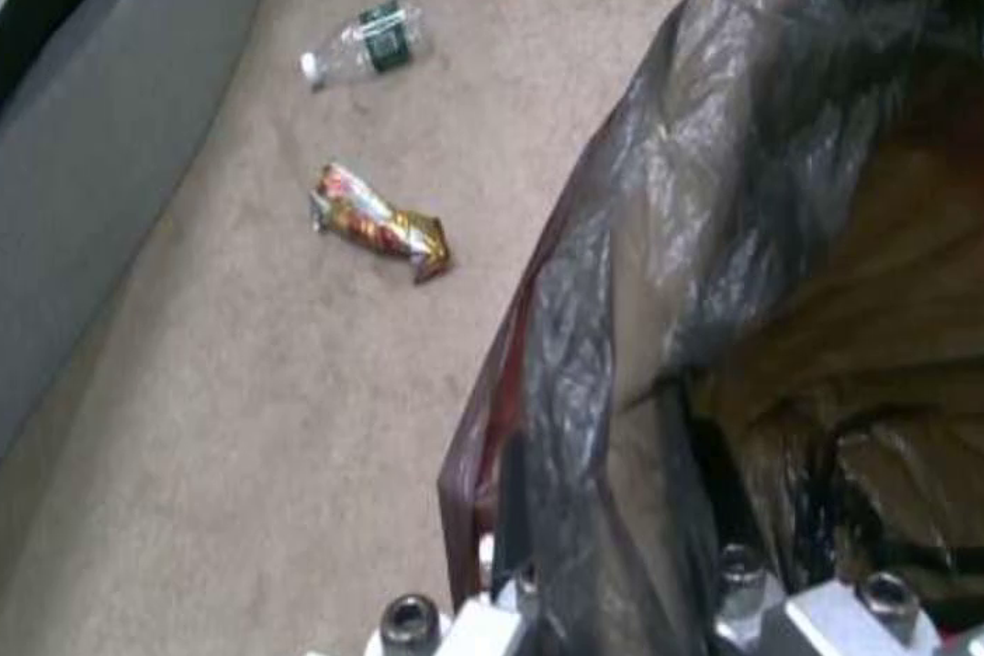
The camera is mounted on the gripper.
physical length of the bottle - 7.4 in
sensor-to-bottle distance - 40.5 in
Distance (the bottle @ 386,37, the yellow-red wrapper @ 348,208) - 12.8 in
